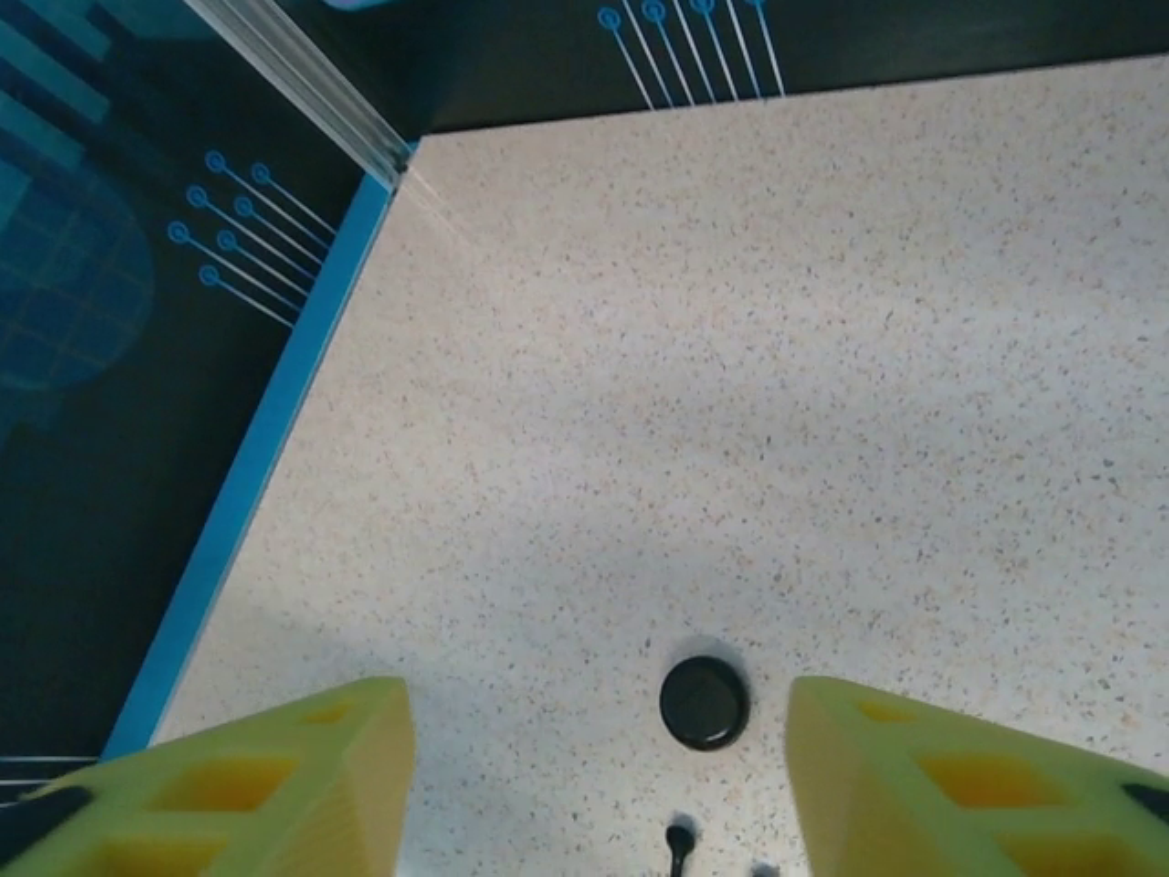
the black round case breadth: 5 cm.
deeper object, the black earbud vs the speckled table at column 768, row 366: The speckled table.
the black round case observed depth: 38 cm.
